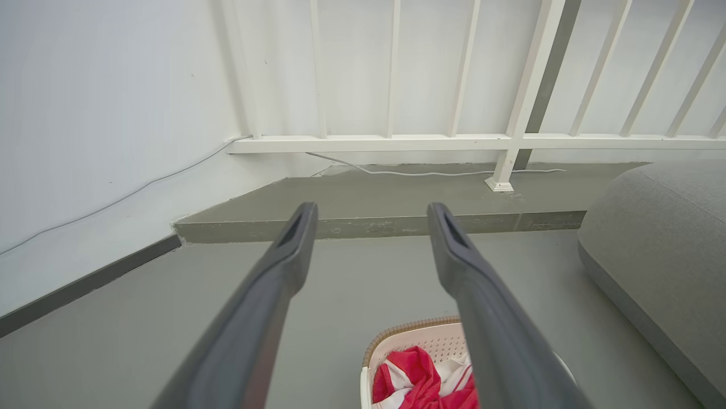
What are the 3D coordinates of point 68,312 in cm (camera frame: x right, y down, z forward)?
(-66.8, 26.8, 59.6)

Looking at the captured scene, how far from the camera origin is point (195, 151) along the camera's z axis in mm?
716

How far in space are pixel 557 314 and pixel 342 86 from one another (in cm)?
87.4

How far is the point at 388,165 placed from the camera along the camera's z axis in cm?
104.7

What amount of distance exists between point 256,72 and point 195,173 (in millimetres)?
316

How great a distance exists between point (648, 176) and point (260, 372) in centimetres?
74.6

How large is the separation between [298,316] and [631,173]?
29.99 inches

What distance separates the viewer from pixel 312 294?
0.649 m

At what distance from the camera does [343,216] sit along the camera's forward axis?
78.3cm

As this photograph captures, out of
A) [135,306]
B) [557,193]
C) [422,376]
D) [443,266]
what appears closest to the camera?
[443,266]

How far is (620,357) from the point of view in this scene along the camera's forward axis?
514 millimetres

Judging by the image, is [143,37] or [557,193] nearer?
[143,37]

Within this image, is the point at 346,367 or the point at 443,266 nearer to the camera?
the point at 443,266

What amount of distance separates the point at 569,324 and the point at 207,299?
2.647ft

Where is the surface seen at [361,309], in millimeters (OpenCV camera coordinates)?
(1, 253, 615)

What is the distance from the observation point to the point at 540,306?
617 millimetres

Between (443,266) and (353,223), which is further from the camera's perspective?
(353,223)

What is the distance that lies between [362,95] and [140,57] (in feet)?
2.012

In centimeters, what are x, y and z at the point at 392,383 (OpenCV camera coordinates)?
(4.9, 29.2, 42.5)

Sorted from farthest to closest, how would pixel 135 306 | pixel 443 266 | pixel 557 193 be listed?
pixel 557 193
pixel 135 306
pixel 443 266

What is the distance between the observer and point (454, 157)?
42.08 inches

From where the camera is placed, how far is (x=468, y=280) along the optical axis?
73 mm

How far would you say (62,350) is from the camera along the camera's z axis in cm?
52.3
